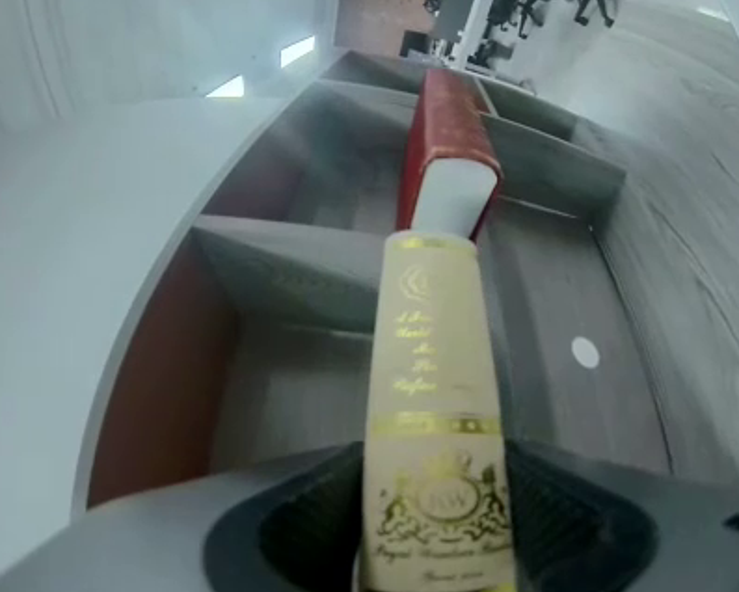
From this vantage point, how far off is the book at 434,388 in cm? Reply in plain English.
In camera coordinates, the book at 434,388 has a depth of 8.9cm.

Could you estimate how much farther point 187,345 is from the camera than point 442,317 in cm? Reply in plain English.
Point 187,345 is farther from the camera than point 442,317 by 9.2cm.

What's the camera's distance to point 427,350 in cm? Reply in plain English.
As far as I can tell, point 427,350 is 9.6cm from the camera.

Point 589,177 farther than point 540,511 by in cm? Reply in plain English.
The difference in camera distance, point 589,177 minus point 540,511, is 32.9cm.

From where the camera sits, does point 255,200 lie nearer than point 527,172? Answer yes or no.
yes

